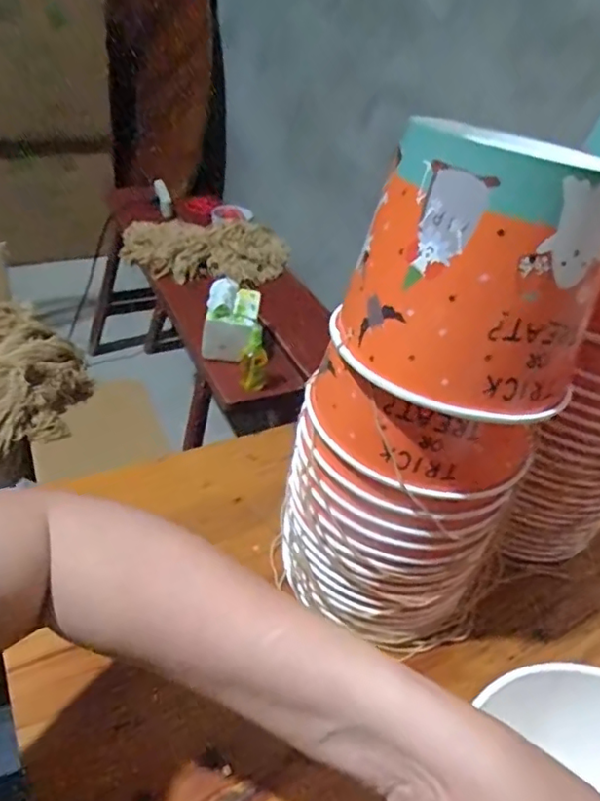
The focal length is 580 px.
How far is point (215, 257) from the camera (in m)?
1.337
